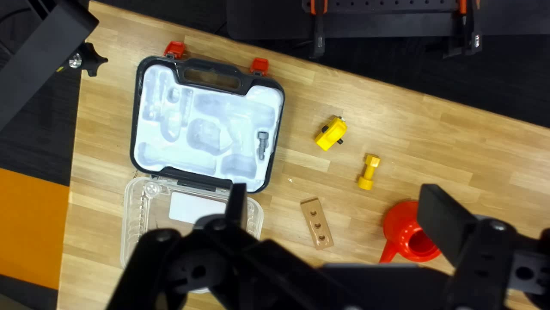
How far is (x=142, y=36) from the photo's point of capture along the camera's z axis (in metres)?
0.60

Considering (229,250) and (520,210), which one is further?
(520,210)

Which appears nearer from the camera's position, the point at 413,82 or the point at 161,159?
the point at 161,159

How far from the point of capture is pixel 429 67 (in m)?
1.27

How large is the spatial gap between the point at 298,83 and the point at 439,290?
1.824ft

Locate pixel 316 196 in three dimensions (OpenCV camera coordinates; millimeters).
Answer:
(88, 86, 671)

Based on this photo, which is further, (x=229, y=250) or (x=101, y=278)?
(x=101, y=278)

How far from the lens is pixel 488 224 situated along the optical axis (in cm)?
11.5

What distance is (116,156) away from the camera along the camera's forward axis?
26.78 inches

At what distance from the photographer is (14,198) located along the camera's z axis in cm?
161.8

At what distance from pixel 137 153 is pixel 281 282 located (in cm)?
62.1

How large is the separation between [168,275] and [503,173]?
2.392 ft

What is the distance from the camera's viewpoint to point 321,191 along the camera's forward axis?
26.28 inches

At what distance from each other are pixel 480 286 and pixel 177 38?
62.3 cm

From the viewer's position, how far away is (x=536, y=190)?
2.091 feet

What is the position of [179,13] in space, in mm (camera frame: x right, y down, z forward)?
(-394, -589, 1303)

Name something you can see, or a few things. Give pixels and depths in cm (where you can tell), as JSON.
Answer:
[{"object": "grey bolt", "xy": [262, 144], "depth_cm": 60.4}, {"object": "yellow bolt", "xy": [368, 174], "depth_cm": 62.9}, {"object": "red can", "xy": [399, 220], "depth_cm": 61.9}, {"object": "yellow tape measure", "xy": [331, 134], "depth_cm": 59.2}, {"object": "clear lid", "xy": [156, 215]}, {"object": "box", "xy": [206, 133], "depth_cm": 61.2}]

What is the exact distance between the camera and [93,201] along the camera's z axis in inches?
28.18
